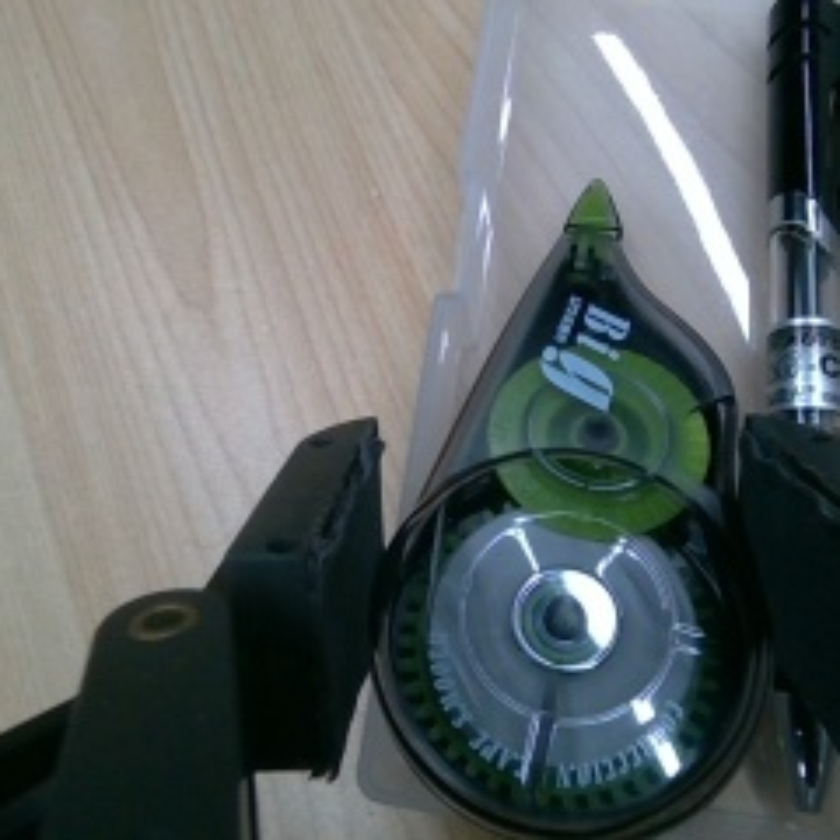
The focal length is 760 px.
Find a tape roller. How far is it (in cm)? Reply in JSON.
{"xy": [568, 579], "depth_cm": 8.5}
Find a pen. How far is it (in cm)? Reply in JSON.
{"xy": [810, 229], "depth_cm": 12.9}
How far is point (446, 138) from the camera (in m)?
0.15
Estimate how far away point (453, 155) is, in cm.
14.9
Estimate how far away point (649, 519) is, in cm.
8.7
